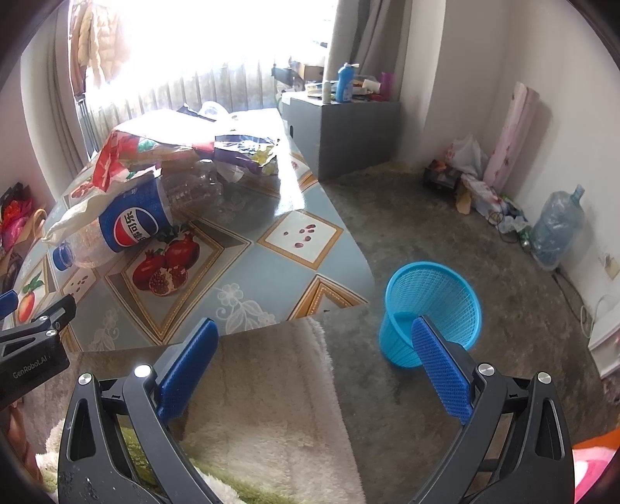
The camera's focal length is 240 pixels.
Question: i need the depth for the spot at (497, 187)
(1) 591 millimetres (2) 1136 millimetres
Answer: 2

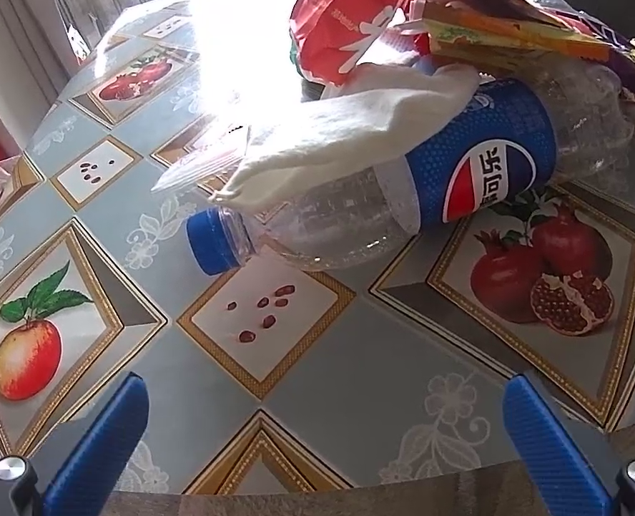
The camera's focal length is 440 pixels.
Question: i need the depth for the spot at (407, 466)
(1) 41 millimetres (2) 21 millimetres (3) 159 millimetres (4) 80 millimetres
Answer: 3

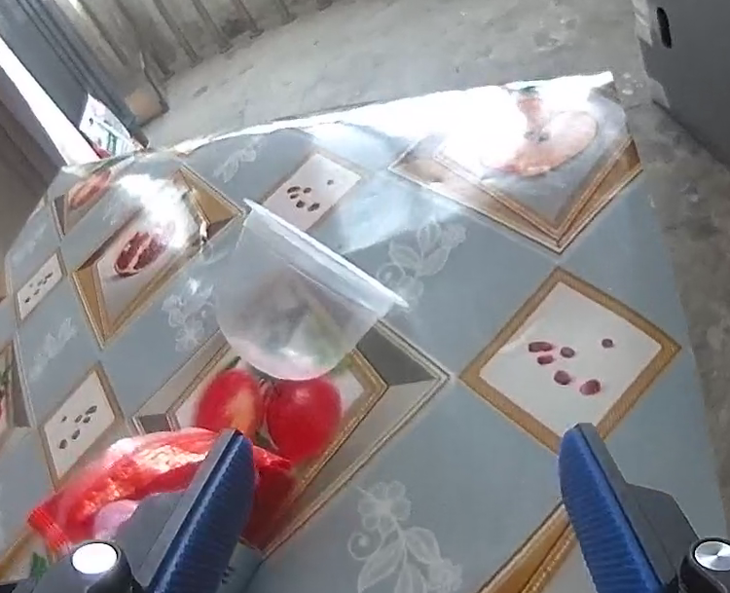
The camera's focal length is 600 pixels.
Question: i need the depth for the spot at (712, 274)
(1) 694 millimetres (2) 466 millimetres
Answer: 1

